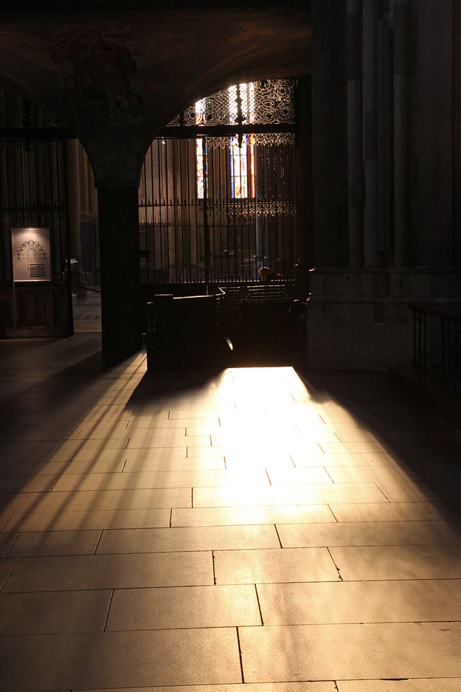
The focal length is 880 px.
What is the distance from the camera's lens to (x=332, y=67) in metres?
10.2

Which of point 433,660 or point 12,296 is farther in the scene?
point 12,296

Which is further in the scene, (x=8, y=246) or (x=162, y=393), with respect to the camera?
(x=8, y=246)

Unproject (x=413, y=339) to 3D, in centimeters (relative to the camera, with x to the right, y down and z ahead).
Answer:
(185, -6, 892)

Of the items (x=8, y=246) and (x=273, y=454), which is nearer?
(x=273, y=454)

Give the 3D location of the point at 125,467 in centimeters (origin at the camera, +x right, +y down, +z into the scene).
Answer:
(-66, 76, 552)

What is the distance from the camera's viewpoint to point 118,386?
9.09 m

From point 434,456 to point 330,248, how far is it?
16.0 feet

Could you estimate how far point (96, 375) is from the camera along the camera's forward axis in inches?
393

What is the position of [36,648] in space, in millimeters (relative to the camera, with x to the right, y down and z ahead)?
(-648, 1012, 2930)

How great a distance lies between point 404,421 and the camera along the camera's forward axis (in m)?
6.81

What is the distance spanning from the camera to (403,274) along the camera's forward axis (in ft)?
30.7

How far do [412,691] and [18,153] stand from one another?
56.7 ft

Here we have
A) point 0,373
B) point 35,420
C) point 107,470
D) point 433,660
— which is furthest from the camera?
point 0,373

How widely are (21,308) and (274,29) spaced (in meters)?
6.28

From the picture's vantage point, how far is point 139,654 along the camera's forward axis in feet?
9.43

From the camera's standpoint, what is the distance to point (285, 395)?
820cm

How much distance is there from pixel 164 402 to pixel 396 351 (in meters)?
2.81

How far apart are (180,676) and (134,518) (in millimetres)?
1735

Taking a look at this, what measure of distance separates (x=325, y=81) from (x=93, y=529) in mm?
7354

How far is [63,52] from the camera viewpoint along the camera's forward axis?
11684mm

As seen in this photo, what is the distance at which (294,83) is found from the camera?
14698 mm

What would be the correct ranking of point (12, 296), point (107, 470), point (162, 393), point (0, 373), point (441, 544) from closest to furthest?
point (441, 544) → point (107, 470) → point (162, 393) → point (0, 373) → point (12, 296)
